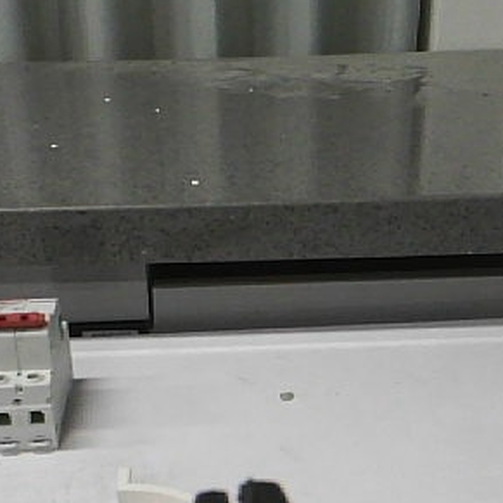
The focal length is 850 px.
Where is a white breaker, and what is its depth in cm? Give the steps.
Pixel: (25, 336)
Endpoints: (25, 299), (29, 449)
Apparent span = √((29 − 25)² + (449 − 299)²) = 150 px
True span ≈ 8.3 cm
Depth = focal length × true span ÷ apparent span = 850 × 8.3 ÷ 150 = 47.0 cm
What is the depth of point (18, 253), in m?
0.548
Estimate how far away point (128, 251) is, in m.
0.551
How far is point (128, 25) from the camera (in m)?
1.058
